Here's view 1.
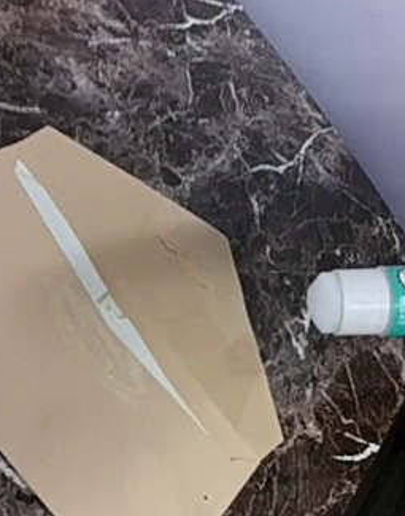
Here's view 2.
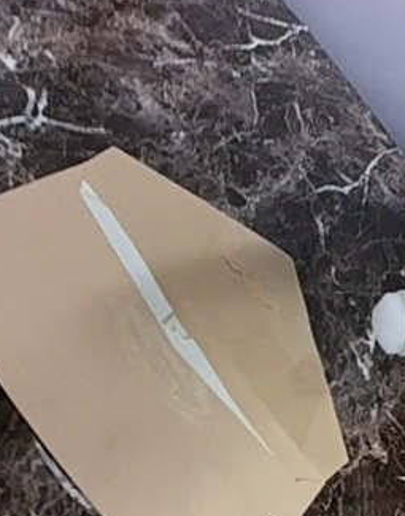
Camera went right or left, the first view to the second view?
left

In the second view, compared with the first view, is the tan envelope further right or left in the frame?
right

